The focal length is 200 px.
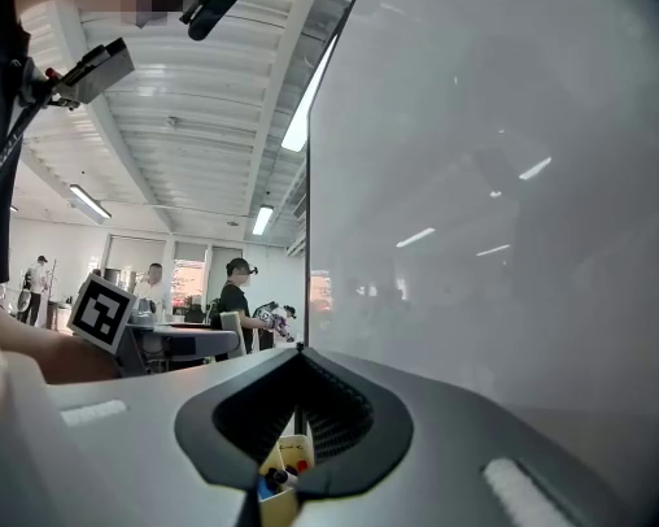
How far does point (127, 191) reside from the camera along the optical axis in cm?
193.8

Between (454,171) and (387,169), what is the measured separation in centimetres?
7.4

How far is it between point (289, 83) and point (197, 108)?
2.702 ft

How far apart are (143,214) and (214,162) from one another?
2.06 meters

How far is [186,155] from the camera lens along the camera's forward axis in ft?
5.36

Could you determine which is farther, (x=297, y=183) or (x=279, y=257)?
(x=279, y=257)

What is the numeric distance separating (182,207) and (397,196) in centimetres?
355.9

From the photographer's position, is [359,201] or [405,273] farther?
[359,201]

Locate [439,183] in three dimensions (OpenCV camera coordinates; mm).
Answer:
(77, -54, 124)

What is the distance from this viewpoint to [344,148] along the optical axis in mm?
251

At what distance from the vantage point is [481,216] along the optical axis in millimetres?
97

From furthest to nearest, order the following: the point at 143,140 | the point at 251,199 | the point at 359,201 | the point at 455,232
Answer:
the point at 251,199 > the point at 143,140 > the point at 359,201 > the point at 455,232

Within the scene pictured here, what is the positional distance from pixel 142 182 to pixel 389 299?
128.89 inches

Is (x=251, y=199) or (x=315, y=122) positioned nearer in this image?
(x=315, y=122)

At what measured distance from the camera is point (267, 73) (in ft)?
3.25

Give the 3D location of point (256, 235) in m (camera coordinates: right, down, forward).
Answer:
(-1.325, -0.505, 3.367)

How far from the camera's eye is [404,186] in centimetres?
15.5

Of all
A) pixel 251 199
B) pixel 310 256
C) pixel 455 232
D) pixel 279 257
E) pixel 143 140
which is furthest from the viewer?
pixel 279 257

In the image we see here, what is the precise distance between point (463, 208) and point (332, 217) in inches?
7.47

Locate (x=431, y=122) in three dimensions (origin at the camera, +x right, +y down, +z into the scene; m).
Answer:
(0.080, -0.103, 0.122)

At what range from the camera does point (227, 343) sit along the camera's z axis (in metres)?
0.20

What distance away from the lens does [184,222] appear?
293.2 centimetres

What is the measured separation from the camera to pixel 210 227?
311.3cm
